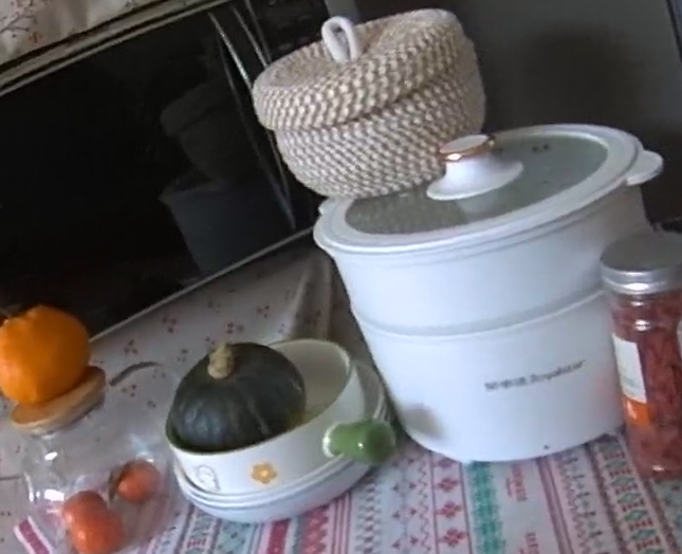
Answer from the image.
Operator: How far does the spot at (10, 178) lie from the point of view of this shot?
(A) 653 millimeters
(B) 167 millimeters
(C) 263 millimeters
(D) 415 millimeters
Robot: (A)
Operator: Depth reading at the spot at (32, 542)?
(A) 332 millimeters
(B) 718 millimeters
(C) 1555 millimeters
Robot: (B)
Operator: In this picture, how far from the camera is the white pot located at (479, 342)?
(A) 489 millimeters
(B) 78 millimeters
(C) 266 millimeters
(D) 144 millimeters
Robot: (A)
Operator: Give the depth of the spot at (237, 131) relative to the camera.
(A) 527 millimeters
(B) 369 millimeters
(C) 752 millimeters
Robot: (C)
